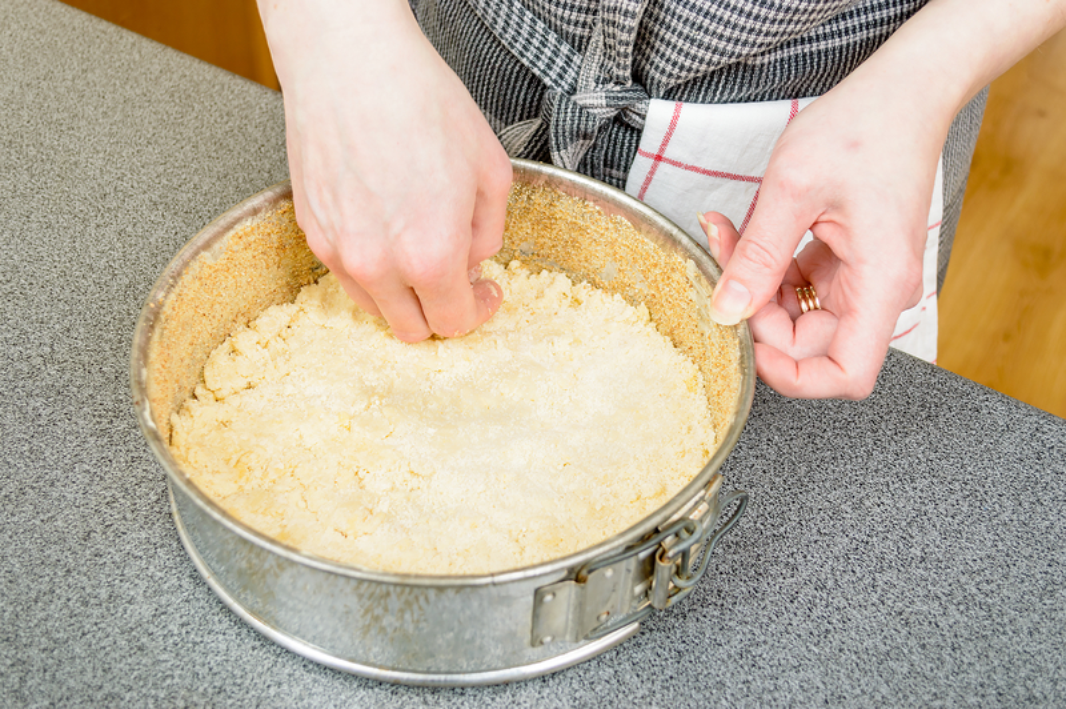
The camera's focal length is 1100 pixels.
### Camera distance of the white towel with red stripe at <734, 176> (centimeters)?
55

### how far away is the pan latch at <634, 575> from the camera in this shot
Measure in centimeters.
40

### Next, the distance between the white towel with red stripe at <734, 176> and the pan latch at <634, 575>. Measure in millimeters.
237

